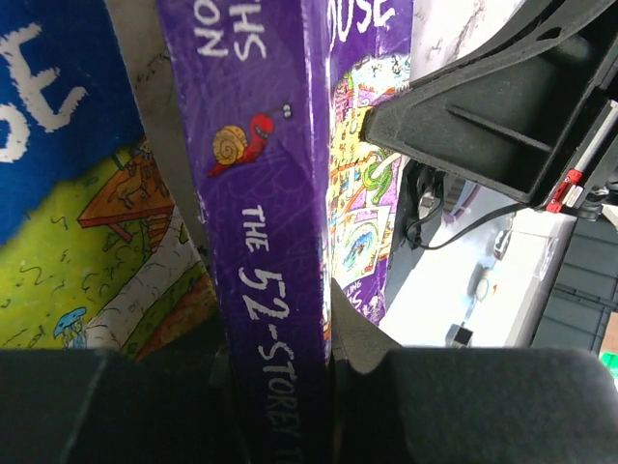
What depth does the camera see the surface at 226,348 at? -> About 79 mm
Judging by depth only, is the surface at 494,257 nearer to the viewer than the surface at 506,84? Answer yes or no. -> No
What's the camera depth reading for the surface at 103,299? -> About 86 mm
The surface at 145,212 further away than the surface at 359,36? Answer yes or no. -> No
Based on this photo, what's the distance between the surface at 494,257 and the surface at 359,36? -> About 736 mm
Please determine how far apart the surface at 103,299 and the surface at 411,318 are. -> About 390 mm
